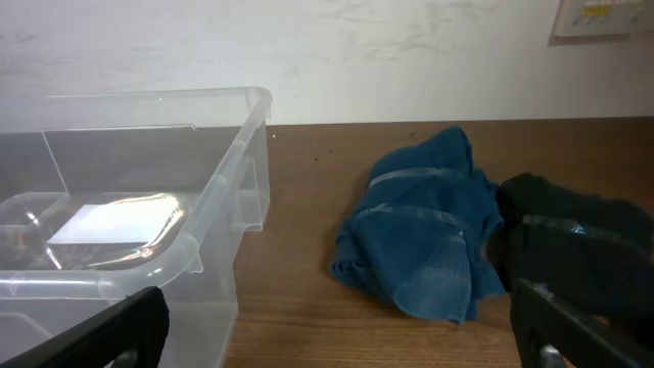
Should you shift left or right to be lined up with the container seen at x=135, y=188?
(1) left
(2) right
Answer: 1
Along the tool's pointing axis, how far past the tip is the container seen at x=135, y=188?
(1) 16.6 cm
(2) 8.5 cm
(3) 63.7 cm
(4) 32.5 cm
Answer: 4
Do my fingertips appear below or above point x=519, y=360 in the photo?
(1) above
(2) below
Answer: 1
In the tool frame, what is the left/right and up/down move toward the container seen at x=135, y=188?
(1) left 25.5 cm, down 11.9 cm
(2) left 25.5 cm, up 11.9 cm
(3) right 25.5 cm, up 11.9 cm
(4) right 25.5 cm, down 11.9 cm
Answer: 1
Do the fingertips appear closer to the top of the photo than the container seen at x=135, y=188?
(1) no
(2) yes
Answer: 1
